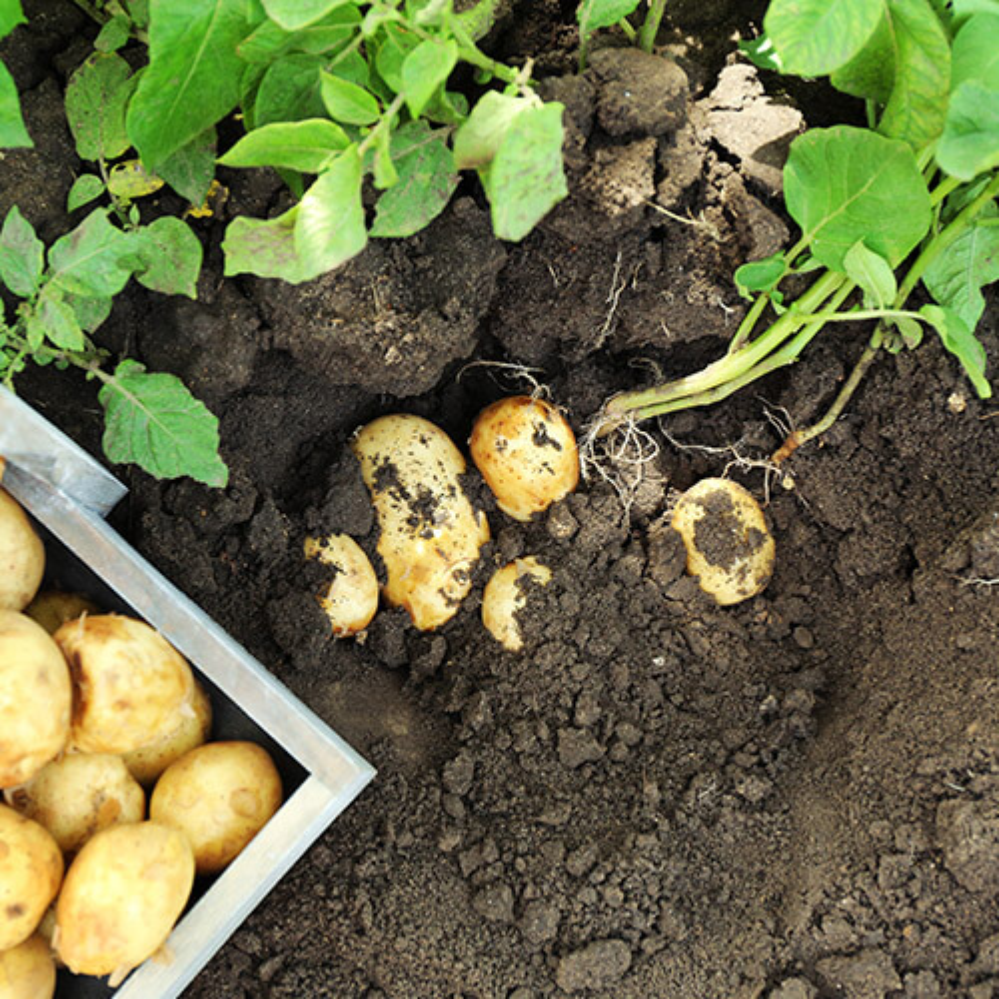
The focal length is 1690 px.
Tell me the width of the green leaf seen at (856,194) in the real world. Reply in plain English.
68 mm, roughly.
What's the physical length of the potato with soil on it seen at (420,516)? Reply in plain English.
My estimate is 105 mm.
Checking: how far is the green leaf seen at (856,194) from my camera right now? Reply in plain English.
The camera is 740 mm from the green leaf seen at (856,194).
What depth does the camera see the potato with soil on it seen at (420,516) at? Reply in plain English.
Around 836 mm.
